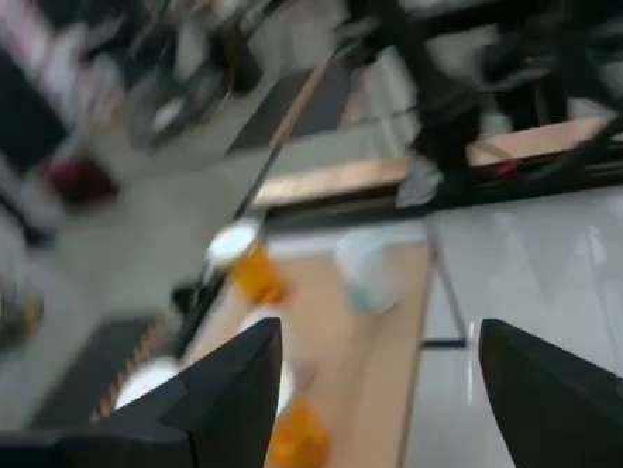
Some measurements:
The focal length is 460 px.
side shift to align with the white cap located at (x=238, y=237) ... left 9.6 cm
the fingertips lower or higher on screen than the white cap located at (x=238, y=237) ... lower
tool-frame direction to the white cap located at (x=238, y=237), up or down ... down
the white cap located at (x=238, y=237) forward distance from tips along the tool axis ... 26.4 cm
